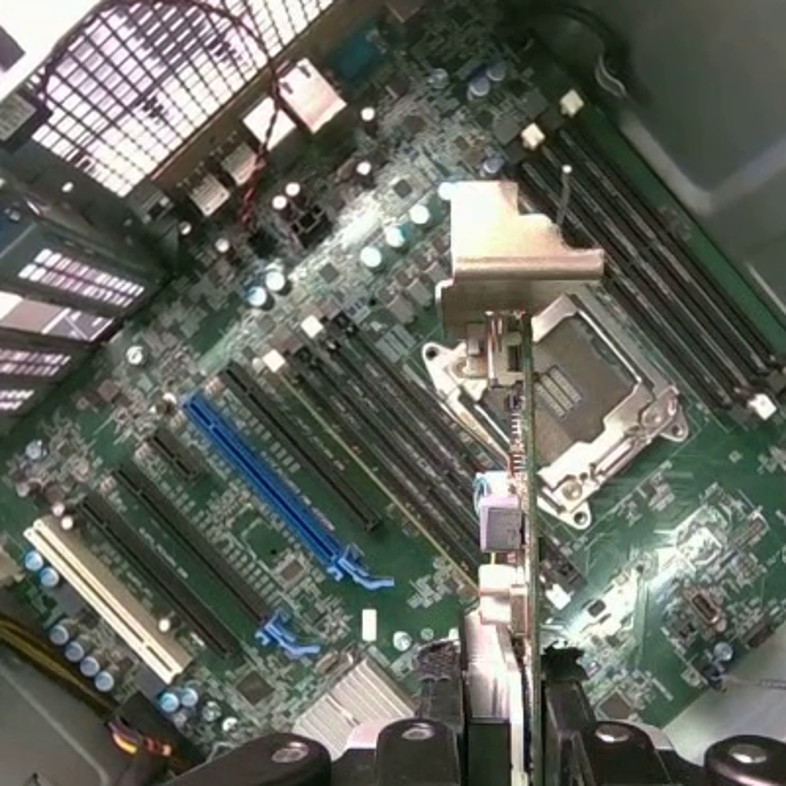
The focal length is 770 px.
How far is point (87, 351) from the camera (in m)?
0.317
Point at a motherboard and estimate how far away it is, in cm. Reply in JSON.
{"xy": [242, 522], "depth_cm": 32.7}
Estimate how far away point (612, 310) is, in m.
0.324
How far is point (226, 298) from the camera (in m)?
0.320
